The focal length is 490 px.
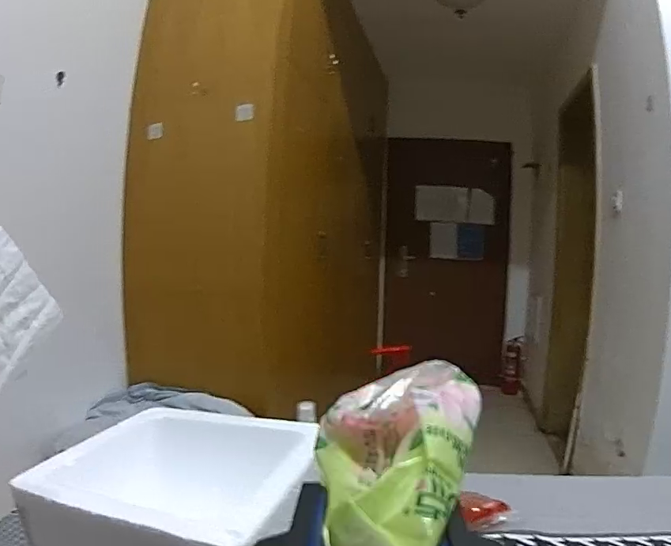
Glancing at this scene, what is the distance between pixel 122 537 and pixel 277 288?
150.2 cm

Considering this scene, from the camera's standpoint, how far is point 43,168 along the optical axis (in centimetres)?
128.6

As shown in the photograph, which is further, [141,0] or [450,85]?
[450,85]

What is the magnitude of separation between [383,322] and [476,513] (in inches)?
141.68

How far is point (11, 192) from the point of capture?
1.17m

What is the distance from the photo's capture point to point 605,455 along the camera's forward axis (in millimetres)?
1574

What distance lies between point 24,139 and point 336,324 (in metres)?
1.82

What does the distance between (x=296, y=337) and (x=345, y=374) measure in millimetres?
1028

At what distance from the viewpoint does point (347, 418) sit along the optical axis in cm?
11.6

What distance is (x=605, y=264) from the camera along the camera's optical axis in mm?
1836

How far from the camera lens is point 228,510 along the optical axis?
36.3 cm

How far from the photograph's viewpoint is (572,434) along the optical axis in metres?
2.00

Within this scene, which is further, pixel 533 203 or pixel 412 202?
pixel 412 202

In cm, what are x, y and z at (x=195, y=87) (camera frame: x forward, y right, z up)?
(162.7, -50.7, 69.0)

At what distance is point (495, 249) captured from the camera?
3.82 meters

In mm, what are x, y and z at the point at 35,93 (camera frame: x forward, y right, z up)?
(1213, -913, 597)

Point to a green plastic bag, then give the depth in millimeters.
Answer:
(397, 475), 92 millimeters

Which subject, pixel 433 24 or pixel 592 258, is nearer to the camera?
pixel 592 258
